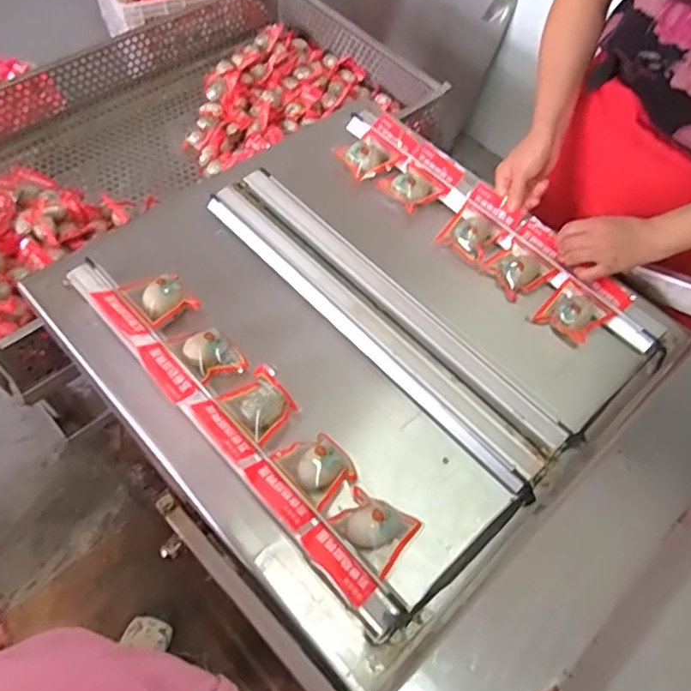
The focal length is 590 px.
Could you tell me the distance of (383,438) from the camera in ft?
2.55

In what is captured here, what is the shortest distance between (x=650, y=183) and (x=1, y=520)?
1666 mm

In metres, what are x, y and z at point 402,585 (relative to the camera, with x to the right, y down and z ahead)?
(0.065, 0.275, 0.683)

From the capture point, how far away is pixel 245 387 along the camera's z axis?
2.551 feet

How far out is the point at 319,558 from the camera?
644mm

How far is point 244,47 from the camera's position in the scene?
5.896 feet

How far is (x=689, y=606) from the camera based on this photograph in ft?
1.71

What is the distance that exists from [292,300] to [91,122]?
1.14 meters

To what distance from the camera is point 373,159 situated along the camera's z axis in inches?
40.21

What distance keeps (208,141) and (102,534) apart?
3.468 feet

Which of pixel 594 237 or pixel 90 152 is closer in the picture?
pixel 594 237

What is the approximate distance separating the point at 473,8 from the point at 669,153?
1530 millimetres

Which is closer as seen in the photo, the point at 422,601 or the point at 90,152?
the point at 422,601

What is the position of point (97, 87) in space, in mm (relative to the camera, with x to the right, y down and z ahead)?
(-681, -710, 1636)

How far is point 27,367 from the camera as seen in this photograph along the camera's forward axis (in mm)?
1118

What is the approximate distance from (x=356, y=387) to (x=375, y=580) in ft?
0.90

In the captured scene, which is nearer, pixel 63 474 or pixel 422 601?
pixel 422 601

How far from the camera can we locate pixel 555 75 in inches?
37.14

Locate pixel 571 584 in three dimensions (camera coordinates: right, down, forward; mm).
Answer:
(207, 218, 544)

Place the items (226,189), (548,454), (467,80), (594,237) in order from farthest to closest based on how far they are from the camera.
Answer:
(467,80) → (226,189) → (594,237) → (548,454)

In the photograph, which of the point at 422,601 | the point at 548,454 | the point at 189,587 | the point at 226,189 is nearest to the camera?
the point at 422,601

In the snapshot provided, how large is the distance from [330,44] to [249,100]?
13.85 inches

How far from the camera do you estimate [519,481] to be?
0.73m
